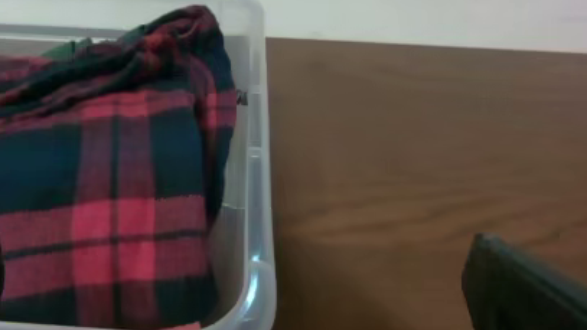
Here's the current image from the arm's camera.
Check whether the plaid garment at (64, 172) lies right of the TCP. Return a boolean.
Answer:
False
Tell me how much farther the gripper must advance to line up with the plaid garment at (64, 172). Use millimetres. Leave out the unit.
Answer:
72
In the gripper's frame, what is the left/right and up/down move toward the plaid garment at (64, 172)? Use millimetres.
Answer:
62 to the left and 25 down
